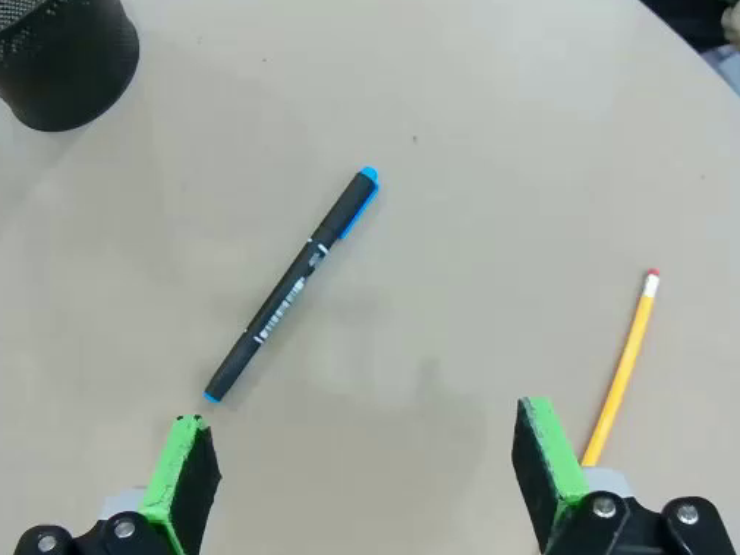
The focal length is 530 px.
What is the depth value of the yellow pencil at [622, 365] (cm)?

Roughly 26.7 cm from the viewpoint.

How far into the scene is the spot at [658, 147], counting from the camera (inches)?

Close to 11.5 in.

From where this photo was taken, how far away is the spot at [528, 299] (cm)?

Depth: 26.4 cm.

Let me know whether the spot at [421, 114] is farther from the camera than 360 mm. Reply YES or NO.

NO

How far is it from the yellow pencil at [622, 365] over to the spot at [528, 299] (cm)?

Estimated: 6.8 cm.

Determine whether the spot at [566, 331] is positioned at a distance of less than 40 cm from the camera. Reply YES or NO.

YES

